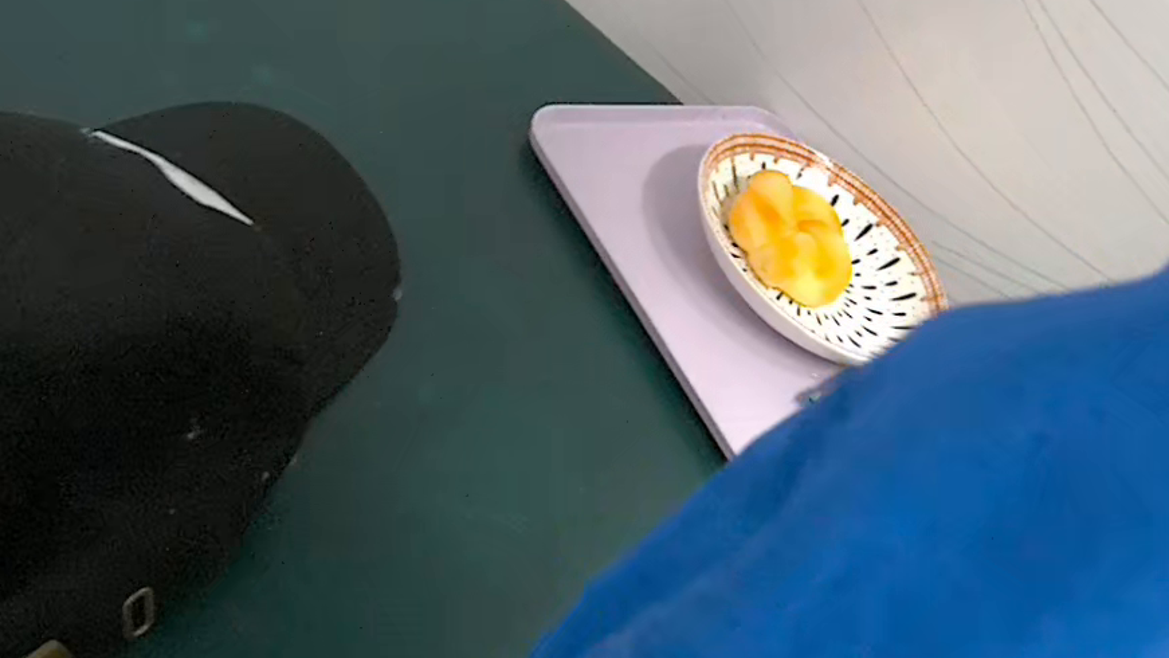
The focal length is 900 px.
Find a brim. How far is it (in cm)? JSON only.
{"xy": [246, 152], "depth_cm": 43.3}
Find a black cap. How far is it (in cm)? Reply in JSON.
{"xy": [58, 347], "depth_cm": 29.1}
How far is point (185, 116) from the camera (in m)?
0.444
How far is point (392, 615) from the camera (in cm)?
36.9
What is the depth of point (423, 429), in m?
0.428
